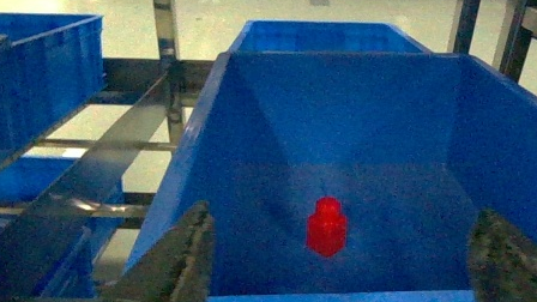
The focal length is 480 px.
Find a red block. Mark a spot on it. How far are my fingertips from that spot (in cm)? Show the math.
Where the fingertips would meet: at (339, 217), depth ≈ 10.1 cm
Red block: at (326, 227), depth ≈ 49.8 cm
Forward = object depth - fingertip depth = 49.8 - 10.1 = 39.7 cm
Right of the fingertips ≈ 2.2 cm
Down from the fingertips ≈ 10.0 cm
Straight-line distance = sqrt(forward^2 + right^2 + down^2) = sqrt(39.7^2 + 2.2^2 + 10.0^2) = 41.0 cm
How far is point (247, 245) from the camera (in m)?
0.525
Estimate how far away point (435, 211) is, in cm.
59.7
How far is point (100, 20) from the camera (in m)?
1.032
